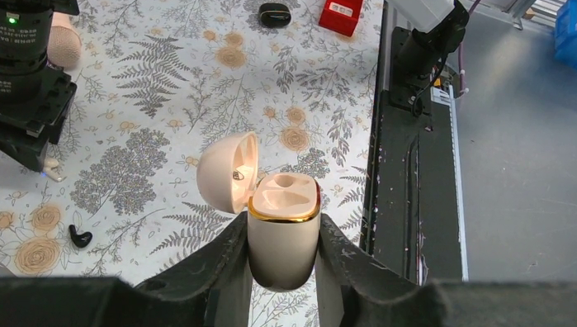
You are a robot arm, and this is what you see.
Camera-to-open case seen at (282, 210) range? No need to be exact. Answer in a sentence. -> It's roughly 11 centimeters from the lens.
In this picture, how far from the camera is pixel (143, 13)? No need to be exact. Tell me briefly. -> Depth: 57 centimeters.
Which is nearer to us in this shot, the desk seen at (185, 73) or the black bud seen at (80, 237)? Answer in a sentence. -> That's the black bud.
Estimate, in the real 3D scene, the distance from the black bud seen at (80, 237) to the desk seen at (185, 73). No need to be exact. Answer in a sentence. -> That's roughly 27 centimeters.
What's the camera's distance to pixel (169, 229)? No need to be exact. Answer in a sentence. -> Pixel (169, 229) sits about 40 centimeters away.
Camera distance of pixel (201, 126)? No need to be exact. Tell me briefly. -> About 48 centimeters.
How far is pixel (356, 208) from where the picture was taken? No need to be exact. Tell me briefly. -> Depth: 46 centimeters.
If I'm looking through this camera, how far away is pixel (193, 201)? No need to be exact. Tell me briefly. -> Close to 42 centimeters.
